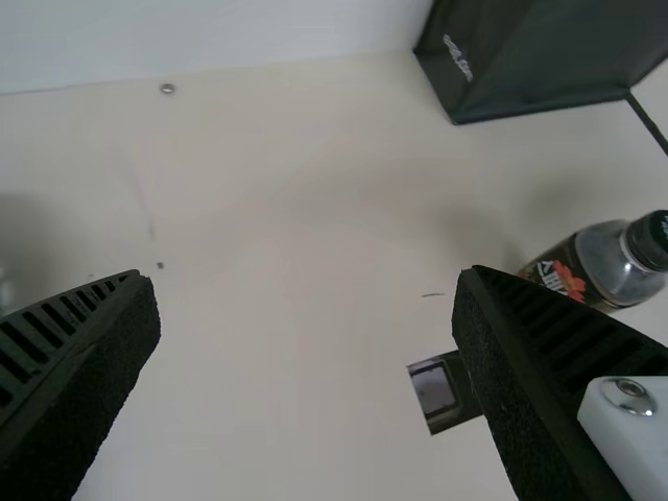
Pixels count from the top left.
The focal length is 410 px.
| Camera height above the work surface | 36.5 centimetres |
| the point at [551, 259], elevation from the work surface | 8.6 centimetres |
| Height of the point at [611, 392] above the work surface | 30.7 centimetres |
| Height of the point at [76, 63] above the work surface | 2.8 centimetres |
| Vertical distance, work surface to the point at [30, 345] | 27.2 centimetres |
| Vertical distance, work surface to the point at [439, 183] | 0.0 centimetres |
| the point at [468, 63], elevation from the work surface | 6.9 centimetres |
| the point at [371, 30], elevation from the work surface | 3.3 centimetres |
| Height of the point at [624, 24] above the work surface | 12.6 centimetres |
